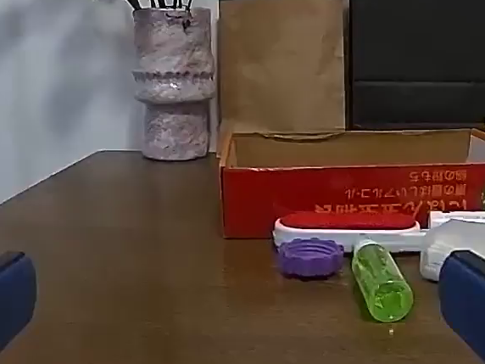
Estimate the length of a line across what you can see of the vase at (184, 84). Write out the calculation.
Actual size: about 12.4 cm
Edge pixels: (135, 85), (214, 84)
Size in pixels = sqrt((214 - 135)^2 + (85 - 84)^2) = 79 px
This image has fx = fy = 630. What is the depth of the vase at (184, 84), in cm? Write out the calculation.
Distance = focal length * actual size / size in pixels = 630 * 12.4 / 79 = 98.9 cm
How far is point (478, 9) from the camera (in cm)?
90.6
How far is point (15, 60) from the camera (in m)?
1.136
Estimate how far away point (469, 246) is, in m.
0.459
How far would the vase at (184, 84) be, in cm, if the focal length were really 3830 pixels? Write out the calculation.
Distance = focal length * actual size / size in pixels = 3830 * 12.4 / 79 = 601.2 cm
